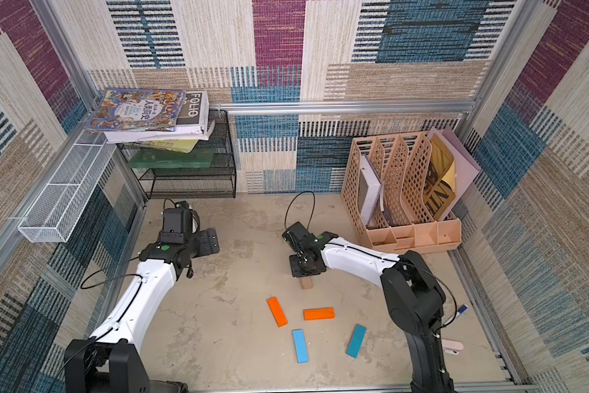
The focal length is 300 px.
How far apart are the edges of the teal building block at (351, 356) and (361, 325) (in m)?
0.09
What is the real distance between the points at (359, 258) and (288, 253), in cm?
45.8
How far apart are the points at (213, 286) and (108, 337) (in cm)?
54.2
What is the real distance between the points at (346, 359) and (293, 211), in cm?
56.5
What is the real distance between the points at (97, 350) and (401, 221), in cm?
97.9
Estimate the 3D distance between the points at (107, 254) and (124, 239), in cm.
13.2
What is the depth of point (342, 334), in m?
0.88
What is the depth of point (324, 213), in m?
1.17
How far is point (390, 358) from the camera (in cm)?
83.9
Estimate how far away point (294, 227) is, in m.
0.80
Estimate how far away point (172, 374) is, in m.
0.81
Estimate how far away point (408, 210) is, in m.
1.17
